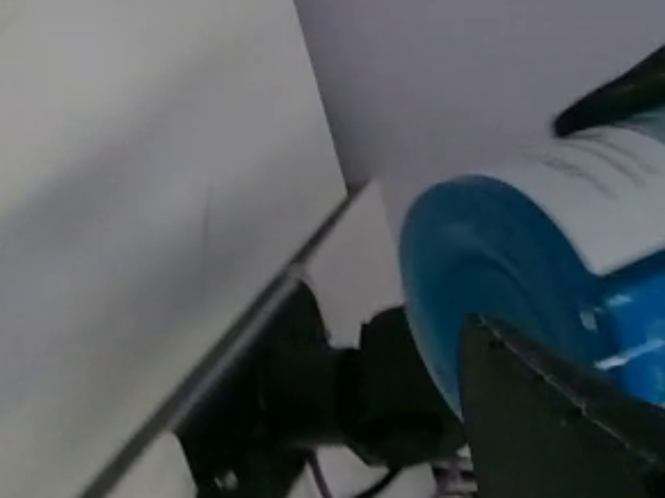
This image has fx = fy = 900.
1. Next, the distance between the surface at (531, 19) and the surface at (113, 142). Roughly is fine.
38cm
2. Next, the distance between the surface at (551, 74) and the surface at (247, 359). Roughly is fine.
35cm
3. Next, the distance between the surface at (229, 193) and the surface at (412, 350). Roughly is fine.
16cm
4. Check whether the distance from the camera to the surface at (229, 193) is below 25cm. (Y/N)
N
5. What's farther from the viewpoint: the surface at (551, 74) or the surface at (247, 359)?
the surface at (551, 74)
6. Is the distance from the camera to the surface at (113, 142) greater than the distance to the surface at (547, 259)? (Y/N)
Y
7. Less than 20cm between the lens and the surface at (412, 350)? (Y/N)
N
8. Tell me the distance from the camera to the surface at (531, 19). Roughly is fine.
72cm
